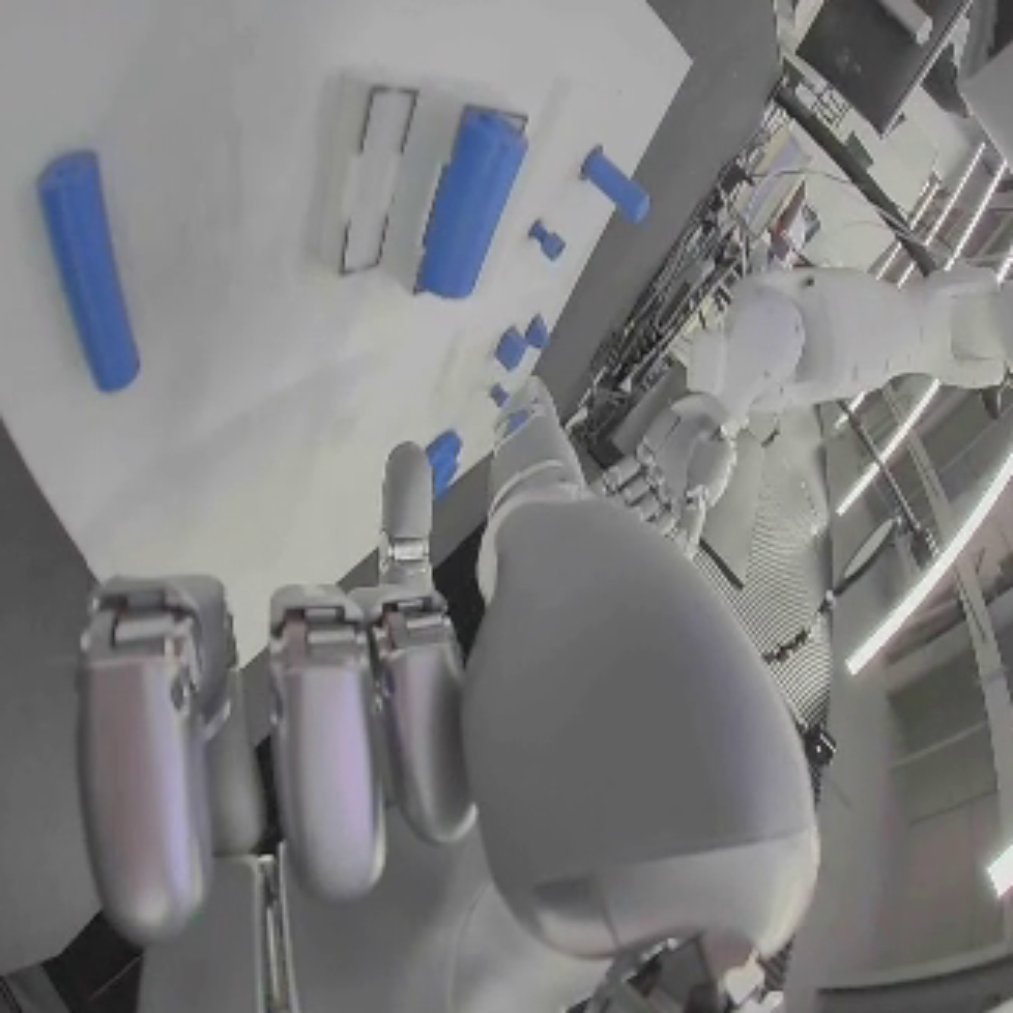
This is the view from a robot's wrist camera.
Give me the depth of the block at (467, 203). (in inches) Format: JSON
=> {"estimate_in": 5.3}
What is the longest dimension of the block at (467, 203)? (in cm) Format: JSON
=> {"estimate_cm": 6.3}
